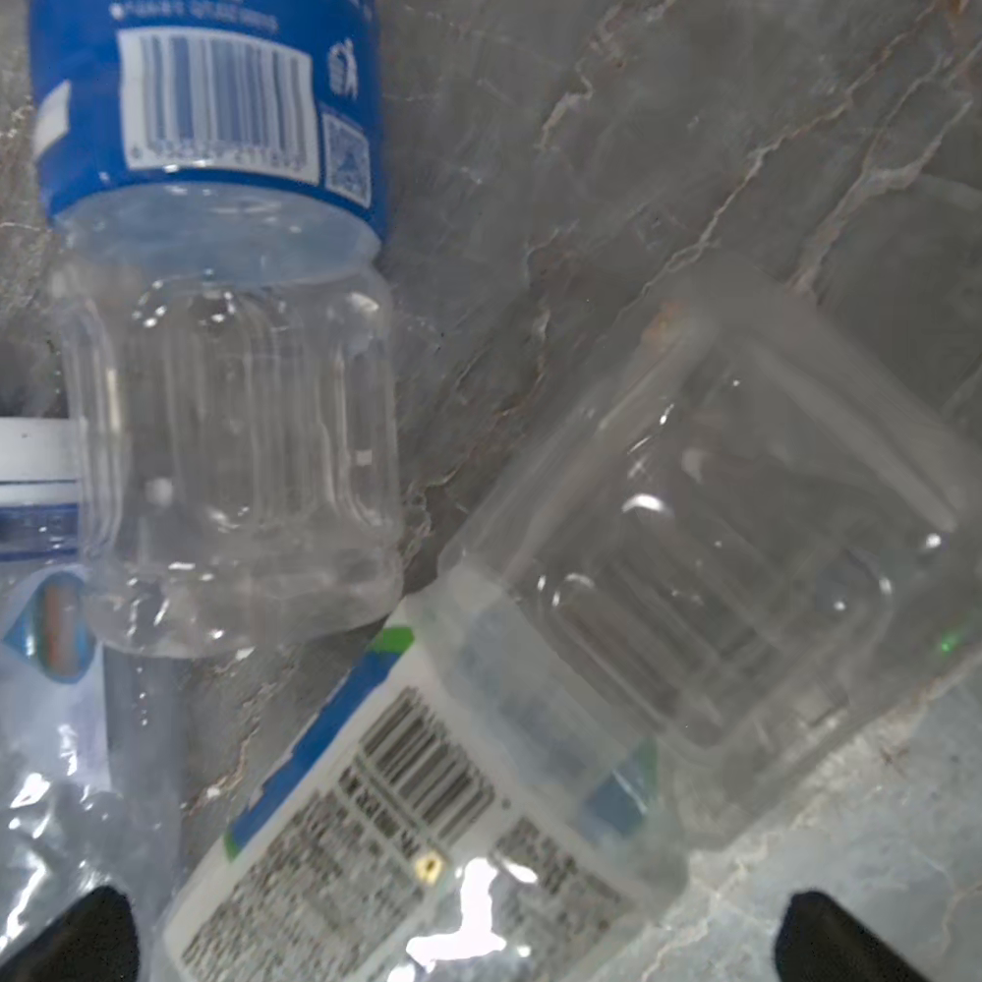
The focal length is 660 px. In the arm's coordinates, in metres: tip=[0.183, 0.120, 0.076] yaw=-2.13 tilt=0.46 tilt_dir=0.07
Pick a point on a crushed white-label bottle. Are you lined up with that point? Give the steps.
Crushed white-label bottle: pixel (478, 819)
Spot straight below the gripper: (461, 893)
Gap right in the picture ≈ 0.002 m
Gap up in the picture ≈ 0.012 m
Picture right, in the arm's axes = (cos(yaw), sin(yaw)) = (cos(-2.13), sin(-2.13)) = (-0.531, -0.848)
Picture up, in the arm's axes = (-sin(yaw), cos(yaw)) = (0.848, -0.531)
Move = gap right × picture right + gap up × picture up = 0.002 × (-0.531, -0.848) + 0.012 × (0.848, -0.531) = (0.009, -0.008) m
Target = tip + move = (0.183, 0.120) + (0.009, -0.008) = (0.192, 0.112) m
Distance to move = √(0.009² + (-0.008)²) = 0.012 m
Lined up (within 0.02 m)? 0.012 < 0.02, so yes
